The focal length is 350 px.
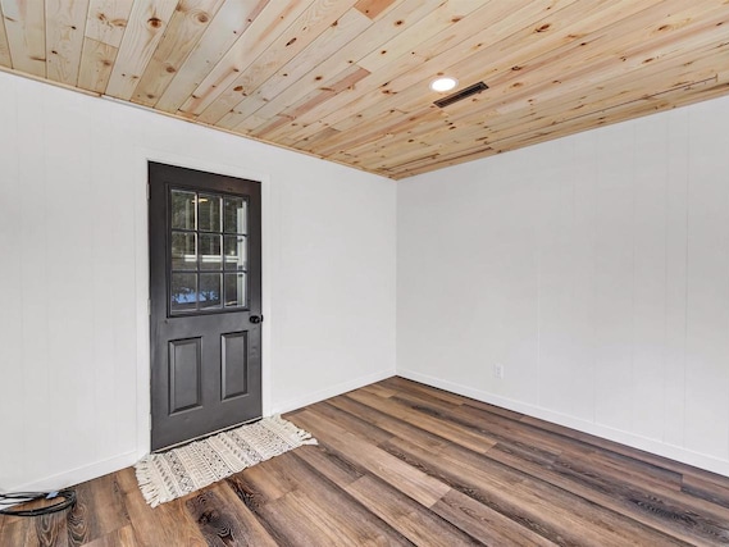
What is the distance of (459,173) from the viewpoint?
3638 millimetres

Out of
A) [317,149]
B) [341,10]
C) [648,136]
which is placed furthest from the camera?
[317,149]

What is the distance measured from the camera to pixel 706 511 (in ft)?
6.07

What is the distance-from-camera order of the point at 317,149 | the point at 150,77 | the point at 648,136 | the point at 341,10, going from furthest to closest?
the point at 317,149, the point at 648,136, the point at 150,77, the point at 341,10

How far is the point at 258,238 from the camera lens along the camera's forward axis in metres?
3.03

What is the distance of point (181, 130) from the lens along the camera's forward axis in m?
2.64

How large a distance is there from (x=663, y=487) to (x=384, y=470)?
1.70m

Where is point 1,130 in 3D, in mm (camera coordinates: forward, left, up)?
(2013, 2001, 794)

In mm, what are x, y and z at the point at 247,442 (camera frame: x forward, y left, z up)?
(2680, 875, -1277)

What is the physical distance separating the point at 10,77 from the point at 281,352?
2.48 meters

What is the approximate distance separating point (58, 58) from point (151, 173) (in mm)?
761

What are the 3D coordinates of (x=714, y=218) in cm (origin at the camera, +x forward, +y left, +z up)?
(220, -228, 36)

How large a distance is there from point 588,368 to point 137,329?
11.1 feet

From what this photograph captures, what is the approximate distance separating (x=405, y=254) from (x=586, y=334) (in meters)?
2.06

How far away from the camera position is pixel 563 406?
2892mm

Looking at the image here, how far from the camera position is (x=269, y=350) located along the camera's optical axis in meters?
3.11

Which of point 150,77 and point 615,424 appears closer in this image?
point 150,77

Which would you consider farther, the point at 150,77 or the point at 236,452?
the point at 236,452

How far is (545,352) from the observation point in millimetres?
2993

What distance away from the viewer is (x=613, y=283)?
8.62 ft

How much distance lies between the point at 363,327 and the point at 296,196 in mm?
1592

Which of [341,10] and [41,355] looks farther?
[41,355]

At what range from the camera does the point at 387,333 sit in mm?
4215
